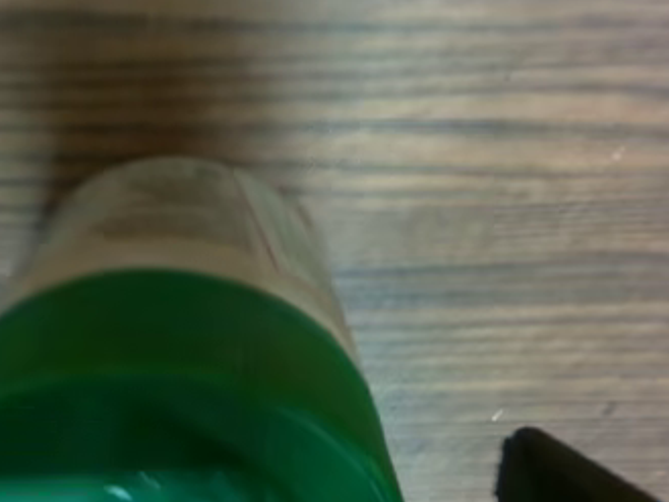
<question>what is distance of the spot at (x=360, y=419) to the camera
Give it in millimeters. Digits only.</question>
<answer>78</answer>
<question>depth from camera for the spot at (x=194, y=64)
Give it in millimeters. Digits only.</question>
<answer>134</answer>
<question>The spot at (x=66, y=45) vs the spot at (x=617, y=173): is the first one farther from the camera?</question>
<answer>No</answer>
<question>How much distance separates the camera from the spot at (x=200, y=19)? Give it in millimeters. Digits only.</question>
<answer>131</answer>
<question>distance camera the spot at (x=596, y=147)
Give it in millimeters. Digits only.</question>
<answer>159</answer>
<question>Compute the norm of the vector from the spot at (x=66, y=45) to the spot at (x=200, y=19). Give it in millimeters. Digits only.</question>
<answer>28</answer>
